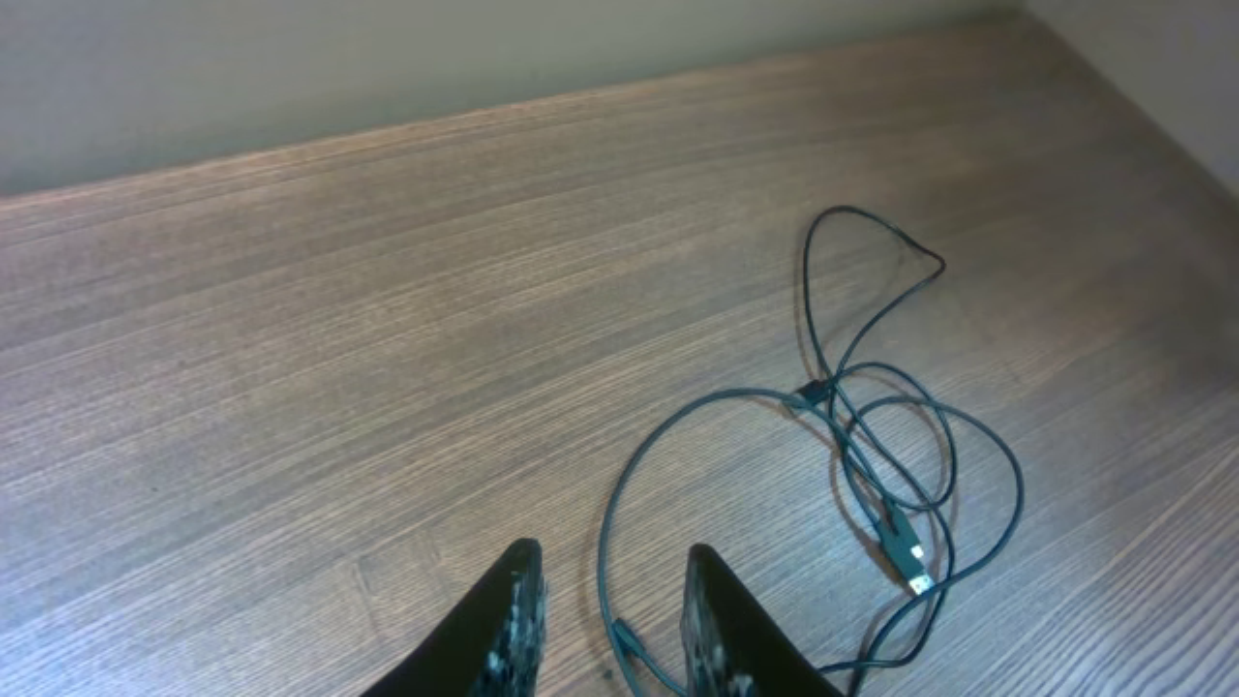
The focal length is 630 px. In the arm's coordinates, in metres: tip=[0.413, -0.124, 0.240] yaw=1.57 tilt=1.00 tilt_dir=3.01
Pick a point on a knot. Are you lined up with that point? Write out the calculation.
Knot: at (814, 395)
Going straight down, the gripper lands at: (512, 671)
Offset right in the picture ~ 0.187 m
Offset up in the picture ~ 0.171 m
Picture right, in the arm's axes = (cos(yaw), sin(yaw)) = (cos(1.57), sin(1.57)) = (0.001, 1.000)
Picture up, in the arm's axes = (-sin(yaw), cos(yaw)) = (-1.000, 0.001)
Move = offset right * picture right + offset up * picture up = 0.187 * (0.001, 1.000) + 0.171 * (-1.000, 0.001) = (-0.171, 0.187) m
New position = tip + move = (0.413, -0.124) + (-0.171, 0.187) = (0.242, 0.063) m
Distance to move = sqrt((-0.171)**2 + 0.187**2) = 0.253 m
Lined up (within 0.02 m)? 0.253 >= 0.02, so no
